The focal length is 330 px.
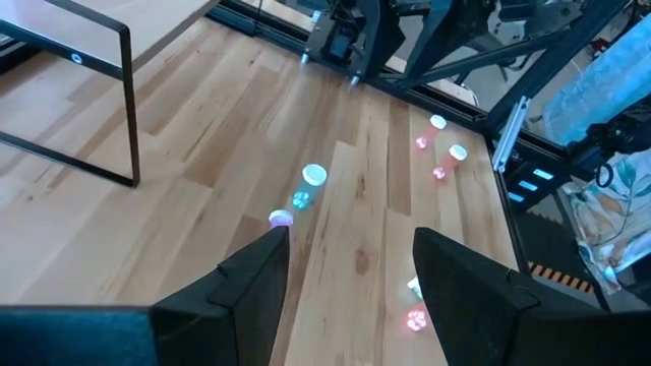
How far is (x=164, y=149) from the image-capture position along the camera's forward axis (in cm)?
39.8

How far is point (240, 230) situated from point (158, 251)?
8.4 centimetres

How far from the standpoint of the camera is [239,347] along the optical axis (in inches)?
2.39

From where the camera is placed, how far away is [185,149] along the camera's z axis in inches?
16.13

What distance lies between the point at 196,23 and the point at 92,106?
280 millimetres

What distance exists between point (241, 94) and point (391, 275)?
34.9 cm

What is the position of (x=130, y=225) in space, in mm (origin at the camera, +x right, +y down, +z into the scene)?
(-197, 39, 327)

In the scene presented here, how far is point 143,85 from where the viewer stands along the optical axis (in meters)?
0.453

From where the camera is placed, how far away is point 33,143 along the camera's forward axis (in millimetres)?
343

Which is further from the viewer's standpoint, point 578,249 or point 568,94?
point 568,94

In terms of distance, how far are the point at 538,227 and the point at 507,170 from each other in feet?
5.465

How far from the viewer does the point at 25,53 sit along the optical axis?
40.6 cm

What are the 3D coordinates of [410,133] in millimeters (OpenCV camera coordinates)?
(155, -97, 616)

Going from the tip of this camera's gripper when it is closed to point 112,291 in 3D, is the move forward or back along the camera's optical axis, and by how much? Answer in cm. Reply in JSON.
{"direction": "forward", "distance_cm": 17.6}

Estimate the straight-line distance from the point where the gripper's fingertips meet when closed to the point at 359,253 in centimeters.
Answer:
30.3

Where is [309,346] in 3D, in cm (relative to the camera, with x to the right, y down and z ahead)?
(-1.7, 15.4, 31.6)

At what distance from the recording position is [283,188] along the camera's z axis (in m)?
0.426

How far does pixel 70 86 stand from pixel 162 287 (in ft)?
0.965

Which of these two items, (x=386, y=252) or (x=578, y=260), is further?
(x=578, y=260)

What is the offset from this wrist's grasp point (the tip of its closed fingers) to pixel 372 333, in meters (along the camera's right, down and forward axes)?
(0.037, 0.137, 0.237)

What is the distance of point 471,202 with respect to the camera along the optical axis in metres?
0.549

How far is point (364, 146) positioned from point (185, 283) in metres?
0.340

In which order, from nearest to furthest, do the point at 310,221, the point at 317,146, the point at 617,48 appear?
the point at 310,221
the point at 317,146
the point at 617,48

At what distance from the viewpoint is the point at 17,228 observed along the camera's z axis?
0.290 m

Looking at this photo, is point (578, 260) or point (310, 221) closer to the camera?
point (310, 221)

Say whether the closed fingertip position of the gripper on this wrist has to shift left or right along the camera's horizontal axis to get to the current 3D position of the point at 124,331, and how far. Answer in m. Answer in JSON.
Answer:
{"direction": "left", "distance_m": 0.031}

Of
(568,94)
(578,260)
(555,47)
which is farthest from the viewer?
(568,94)
